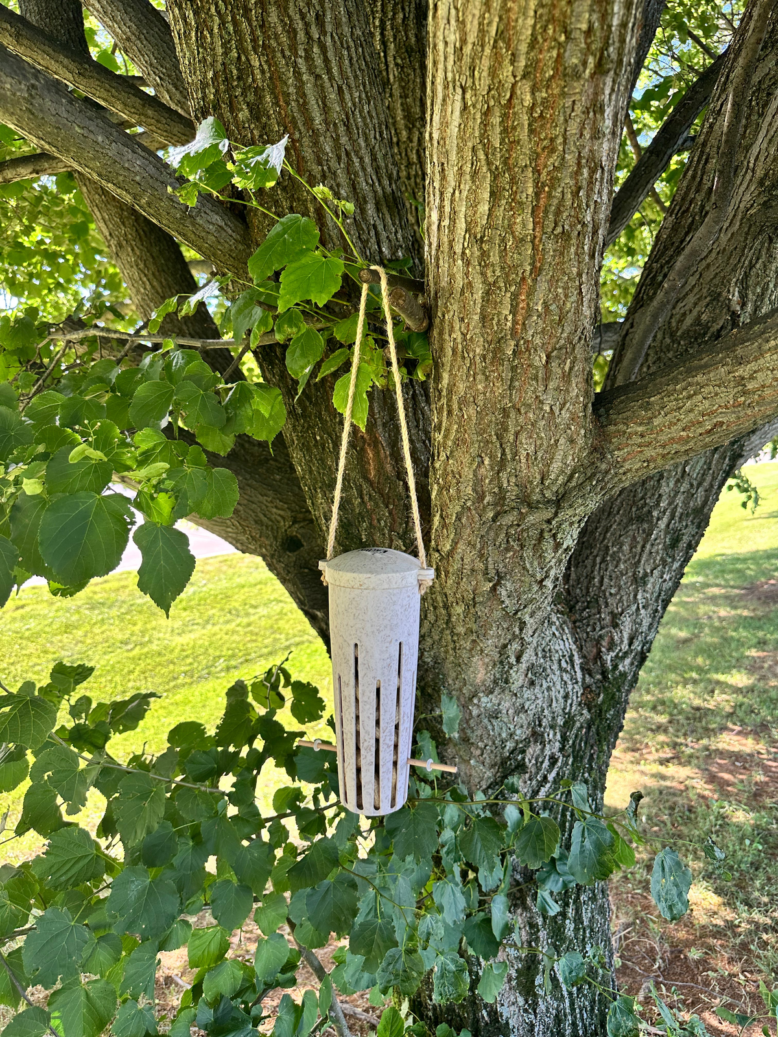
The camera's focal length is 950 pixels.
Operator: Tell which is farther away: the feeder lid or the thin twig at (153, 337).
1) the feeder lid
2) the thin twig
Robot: 2) the thin twig
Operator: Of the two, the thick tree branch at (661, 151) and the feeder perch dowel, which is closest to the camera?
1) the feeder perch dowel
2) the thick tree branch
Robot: 1) the feeder perch dowel
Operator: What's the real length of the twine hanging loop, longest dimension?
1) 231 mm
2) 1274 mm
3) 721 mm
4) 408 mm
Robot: 1) 231 mm
